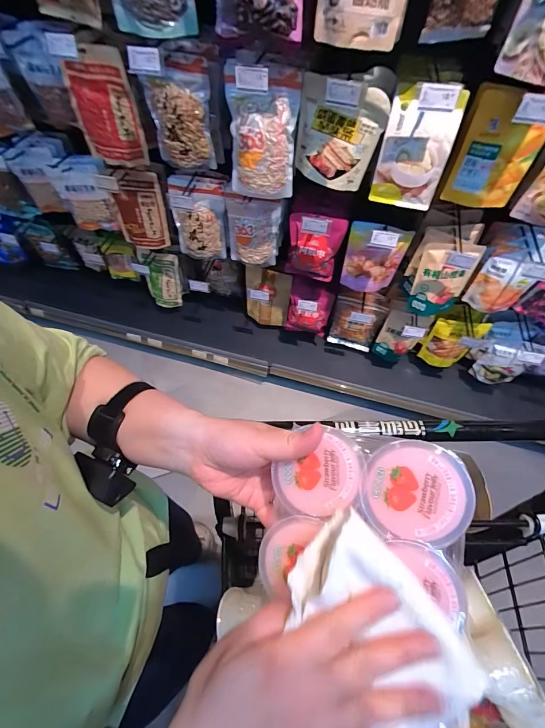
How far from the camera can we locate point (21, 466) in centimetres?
24.6

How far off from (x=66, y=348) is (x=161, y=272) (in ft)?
4.09

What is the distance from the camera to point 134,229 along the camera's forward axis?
128.5cm

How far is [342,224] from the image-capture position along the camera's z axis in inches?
39.52

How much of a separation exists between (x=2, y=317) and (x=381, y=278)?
3.540ft

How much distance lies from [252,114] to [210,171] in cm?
28.3

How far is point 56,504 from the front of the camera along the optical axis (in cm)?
26.9

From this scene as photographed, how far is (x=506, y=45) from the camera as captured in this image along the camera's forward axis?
2.001 feet

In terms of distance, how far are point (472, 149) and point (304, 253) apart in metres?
0.50

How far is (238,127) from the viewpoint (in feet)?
2.85

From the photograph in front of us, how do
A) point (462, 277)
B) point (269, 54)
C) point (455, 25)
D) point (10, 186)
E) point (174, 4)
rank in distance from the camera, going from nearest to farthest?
point (455, 25)
point (174, 4)
point (269, 54)
point (462, 277)
point (10, 186)

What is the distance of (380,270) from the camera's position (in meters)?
1.11

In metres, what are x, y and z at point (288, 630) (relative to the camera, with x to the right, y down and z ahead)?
(0.010, 0.169, 0.215)

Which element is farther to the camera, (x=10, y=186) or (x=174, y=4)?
(x=10, y=186)

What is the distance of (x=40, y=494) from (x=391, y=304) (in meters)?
1.33

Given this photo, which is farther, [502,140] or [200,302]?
[200,302]

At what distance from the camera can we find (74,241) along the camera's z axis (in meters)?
1.60

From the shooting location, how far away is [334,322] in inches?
56.54

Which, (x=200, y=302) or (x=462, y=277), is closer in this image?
(x=462, y=277)

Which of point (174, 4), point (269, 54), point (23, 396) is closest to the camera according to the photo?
point (23, 396)

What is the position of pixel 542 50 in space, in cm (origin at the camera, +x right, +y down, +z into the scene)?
(45.9, -53.3, 57.8)

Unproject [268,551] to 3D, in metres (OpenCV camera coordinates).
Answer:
(-0.003, 0.142, 0.259)

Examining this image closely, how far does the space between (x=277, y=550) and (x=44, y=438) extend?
22.2cm
